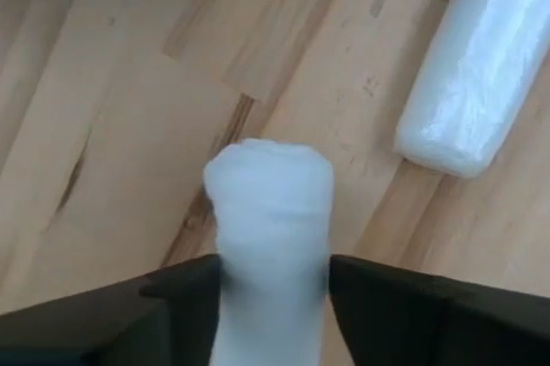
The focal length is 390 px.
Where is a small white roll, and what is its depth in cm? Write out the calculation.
Pixel: (499, 25)
Edge pixels: (432, 43), (527, 92)
Apparent size = √((527 - 432)² + (92 - 43)²) = 107 px
Real size ≈ 3.0 cm
Distance from the camera = focal length × real size / apparent size = 390 × 3.0 / 107 = 10.9 cm
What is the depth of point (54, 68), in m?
0.129
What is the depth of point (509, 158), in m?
0.129
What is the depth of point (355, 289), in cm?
9.7
